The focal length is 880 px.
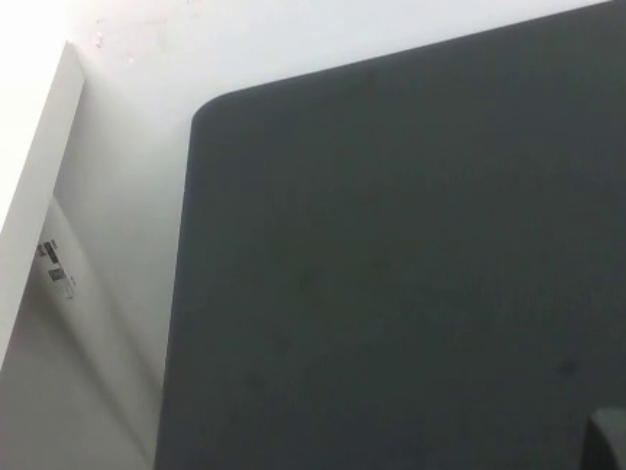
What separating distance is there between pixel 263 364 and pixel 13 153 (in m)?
0.216

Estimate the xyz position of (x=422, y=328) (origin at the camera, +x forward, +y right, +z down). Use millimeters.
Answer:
(433, 54, 46)

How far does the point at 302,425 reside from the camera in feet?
1.325

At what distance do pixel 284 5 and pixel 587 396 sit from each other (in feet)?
1.178

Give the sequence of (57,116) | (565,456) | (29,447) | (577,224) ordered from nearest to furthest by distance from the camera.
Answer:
(565,456) < (577,224) < (57,116) < (29,447)

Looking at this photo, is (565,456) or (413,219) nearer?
(565,456)

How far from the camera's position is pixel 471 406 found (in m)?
0.390

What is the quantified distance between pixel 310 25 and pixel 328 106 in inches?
2.48

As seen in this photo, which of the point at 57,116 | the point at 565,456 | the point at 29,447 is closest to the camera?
the point at 565,456

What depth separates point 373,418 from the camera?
397 mm

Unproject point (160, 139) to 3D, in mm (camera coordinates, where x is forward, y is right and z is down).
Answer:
(677, -117, -73)

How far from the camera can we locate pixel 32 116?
567mm

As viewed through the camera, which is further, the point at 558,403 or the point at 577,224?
the point at 577,224

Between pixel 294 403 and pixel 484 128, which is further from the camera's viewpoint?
pixel 484 128

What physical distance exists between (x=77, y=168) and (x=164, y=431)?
1.063 feet

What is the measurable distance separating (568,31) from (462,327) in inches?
11.28

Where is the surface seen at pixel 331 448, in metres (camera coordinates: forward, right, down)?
(0.390, 0.008, 0.095)

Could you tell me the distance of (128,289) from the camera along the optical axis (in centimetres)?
76.7

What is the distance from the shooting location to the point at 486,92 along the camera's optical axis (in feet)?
1.913

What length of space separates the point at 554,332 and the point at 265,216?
19.4cm

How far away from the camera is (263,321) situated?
0.463 meters

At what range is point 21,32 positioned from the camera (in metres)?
0.620

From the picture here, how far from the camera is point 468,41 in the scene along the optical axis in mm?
638
